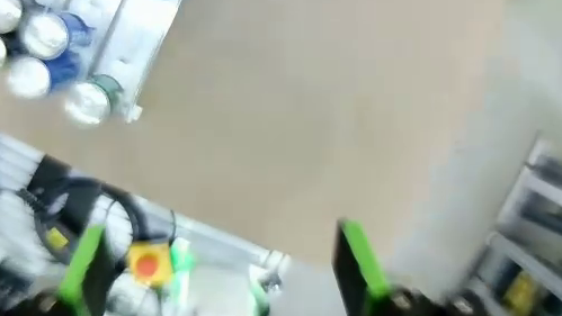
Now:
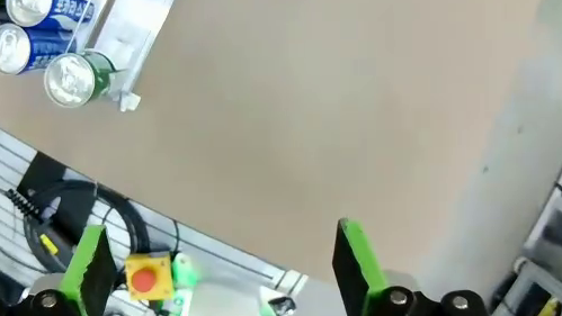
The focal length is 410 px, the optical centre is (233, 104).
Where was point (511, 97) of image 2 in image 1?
[483, 80]
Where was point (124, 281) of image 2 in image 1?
[128, 265]
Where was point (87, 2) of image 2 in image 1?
[93, 29]
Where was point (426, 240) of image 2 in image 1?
[394, 222]
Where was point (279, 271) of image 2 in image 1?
[266, 251]
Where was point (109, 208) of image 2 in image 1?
[113, 201]
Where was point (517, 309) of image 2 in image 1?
[493, 281]
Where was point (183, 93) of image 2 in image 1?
[179, 104]
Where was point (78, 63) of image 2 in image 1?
[93, 89]
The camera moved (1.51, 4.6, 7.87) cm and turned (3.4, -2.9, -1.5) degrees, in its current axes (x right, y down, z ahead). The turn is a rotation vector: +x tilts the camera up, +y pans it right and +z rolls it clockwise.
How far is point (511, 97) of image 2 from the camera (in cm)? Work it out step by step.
Match in image 1: (483, 80)
Lens distortion: too large to triangulate
Estimated depth: about 144.5 cm
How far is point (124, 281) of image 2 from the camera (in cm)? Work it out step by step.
Match in image 1: (128, 265)
Lens distortion: too large to triangulate
Estimated depth: about 68.3 cm
